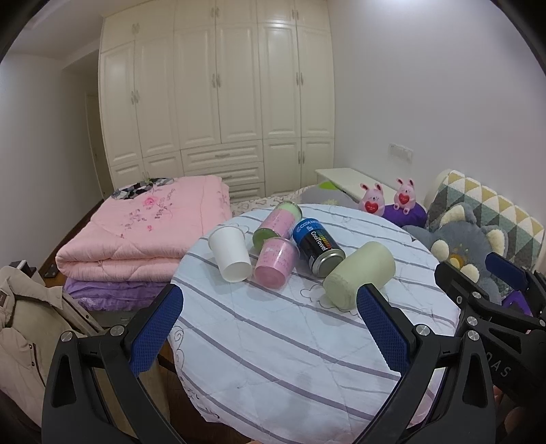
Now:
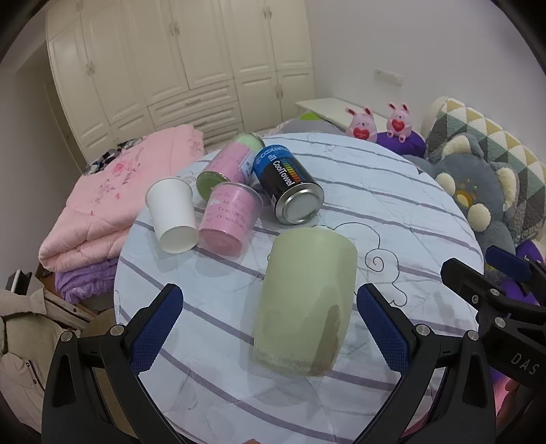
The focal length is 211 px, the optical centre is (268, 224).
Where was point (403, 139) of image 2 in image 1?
[407, 211]
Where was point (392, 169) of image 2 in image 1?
[391, 238]
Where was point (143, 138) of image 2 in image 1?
[175, 180]
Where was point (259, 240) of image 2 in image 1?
[294, 280]
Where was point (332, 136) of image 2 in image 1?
[348, 209]
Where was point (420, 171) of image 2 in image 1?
[413, 240]
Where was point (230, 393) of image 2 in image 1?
[273, 375]
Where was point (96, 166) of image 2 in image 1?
[126, 193]
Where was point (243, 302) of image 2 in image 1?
[283, 317]
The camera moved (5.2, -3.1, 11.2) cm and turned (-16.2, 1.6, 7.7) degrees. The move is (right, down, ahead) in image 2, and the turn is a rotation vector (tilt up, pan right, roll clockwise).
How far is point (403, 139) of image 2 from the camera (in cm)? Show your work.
Same point in image 1: (407, 211)
Lens distortion: too large to triangulate
Estimated depth ≈ 67.5 cm
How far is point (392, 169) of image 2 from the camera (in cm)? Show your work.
Same point in image 1: (391, 238)
Lens distortion: too large to triangulate
Estimated depth ≈ 32.3 cm
